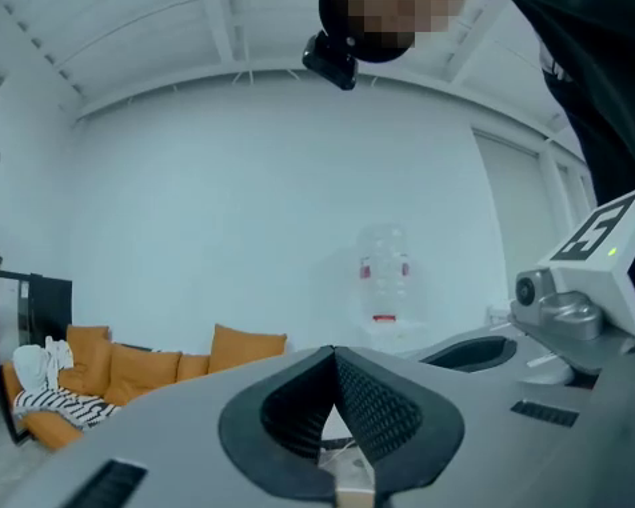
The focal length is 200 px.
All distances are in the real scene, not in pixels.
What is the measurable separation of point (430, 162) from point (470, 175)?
41.1cm

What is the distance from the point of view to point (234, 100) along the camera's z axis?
1.403 meters

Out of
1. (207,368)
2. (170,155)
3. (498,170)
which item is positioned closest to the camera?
(207,368)

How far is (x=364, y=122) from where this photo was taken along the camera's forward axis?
1412 mm

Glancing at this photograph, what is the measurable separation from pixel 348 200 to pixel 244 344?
1.083 m

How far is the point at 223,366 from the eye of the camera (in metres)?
0.951

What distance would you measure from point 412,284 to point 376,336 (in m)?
0.542

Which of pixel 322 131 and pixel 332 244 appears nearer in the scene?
pixel 332 244

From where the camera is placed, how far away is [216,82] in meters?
1.438

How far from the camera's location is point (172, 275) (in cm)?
117.2

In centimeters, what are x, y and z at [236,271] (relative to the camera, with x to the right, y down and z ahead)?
(-49.6, 10.6, 119.9)

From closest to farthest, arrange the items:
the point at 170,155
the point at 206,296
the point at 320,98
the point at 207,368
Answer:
the point at 207,368
the point at 206,296
the point at 170,155
the point at 320,98

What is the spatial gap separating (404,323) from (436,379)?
96.5 centimetres

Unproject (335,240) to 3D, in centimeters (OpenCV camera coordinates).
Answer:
(11.2, -8.4, 125.5)

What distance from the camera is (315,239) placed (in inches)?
49.25

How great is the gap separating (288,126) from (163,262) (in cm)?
131.1

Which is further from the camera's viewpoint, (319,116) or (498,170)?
(498,170)

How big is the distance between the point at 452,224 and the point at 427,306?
0.642 meters

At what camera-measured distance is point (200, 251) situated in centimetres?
120.8

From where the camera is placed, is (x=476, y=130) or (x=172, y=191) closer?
(x=172, y=191)

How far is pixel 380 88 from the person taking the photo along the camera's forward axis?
1.488 meters

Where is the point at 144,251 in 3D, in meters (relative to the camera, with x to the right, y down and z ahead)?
(-1.206, -0.021, 1.185)

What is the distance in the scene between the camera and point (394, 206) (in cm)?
131.2
